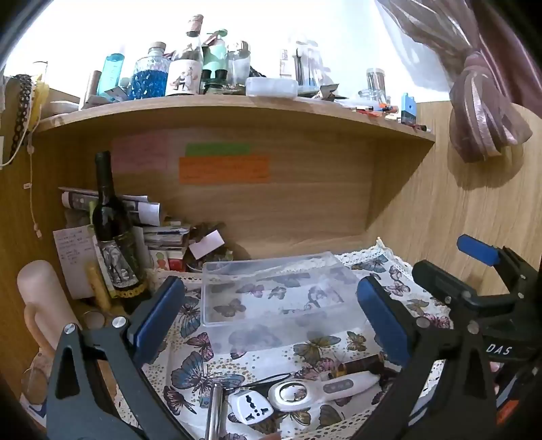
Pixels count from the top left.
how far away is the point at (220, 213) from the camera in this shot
roughly 48.4 cm
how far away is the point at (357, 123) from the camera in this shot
roughly 28.8 cm
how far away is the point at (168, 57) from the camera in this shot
roughly 30.2 cm
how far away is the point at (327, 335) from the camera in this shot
roughly 29.2 cm
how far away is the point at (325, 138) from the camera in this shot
roughly 49.2 cm
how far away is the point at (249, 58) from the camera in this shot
roughly 30.4 cm
